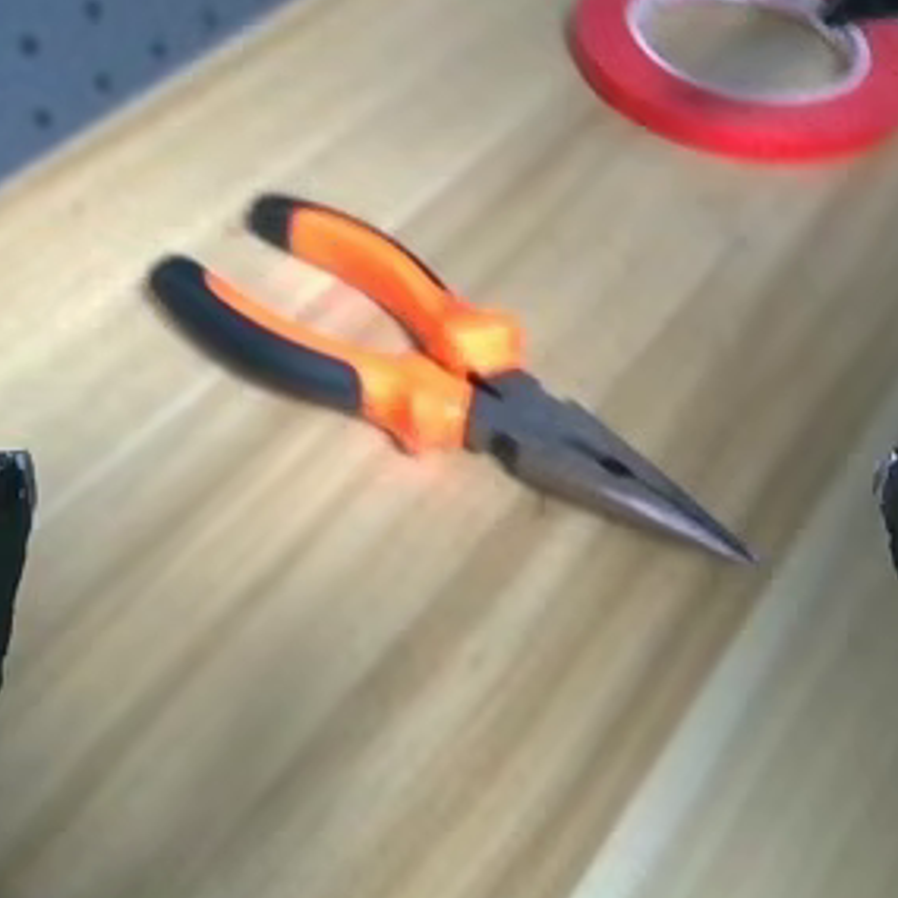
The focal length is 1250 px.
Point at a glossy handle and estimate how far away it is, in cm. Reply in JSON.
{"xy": [417, 401], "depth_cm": 29.0}
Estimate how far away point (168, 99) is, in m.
0.387
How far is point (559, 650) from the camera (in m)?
0.261
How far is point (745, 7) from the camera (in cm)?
43.1
